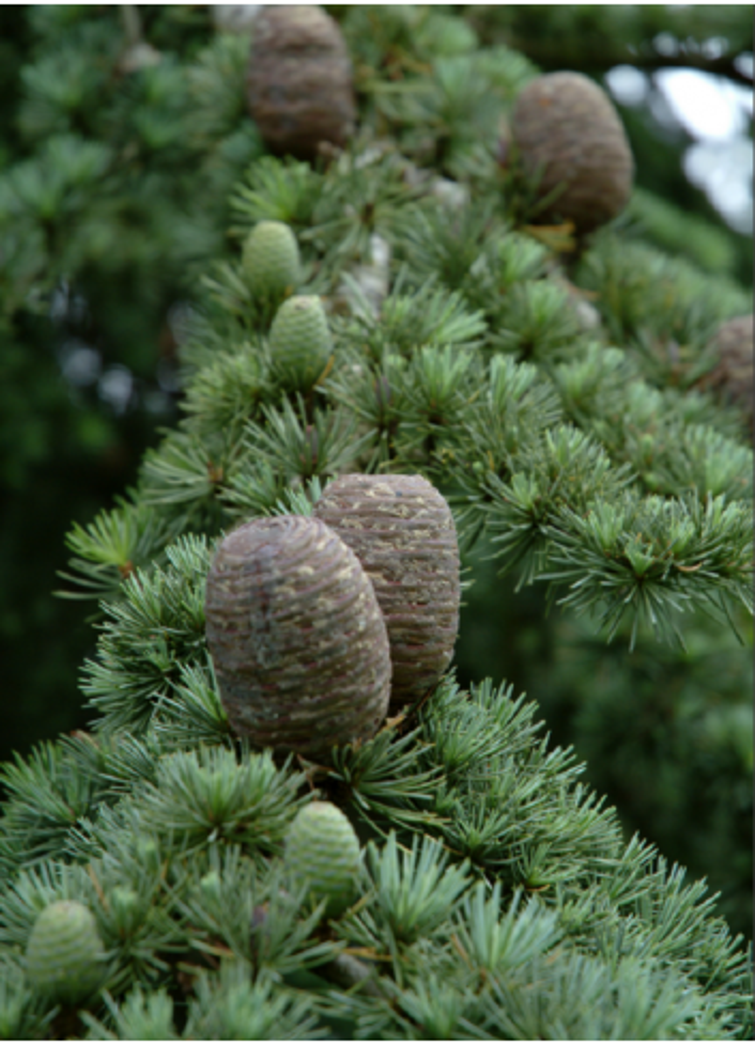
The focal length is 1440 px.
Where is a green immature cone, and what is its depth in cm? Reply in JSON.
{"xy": [324, 855], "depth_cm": 44.9}
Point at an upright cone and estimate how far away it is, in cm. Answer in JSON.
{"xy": [403, 569], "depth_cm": 53.3}
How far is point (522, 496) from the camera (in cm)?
60.9
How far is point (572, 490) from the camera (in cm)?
61.3
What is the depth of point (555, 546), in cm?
60.5
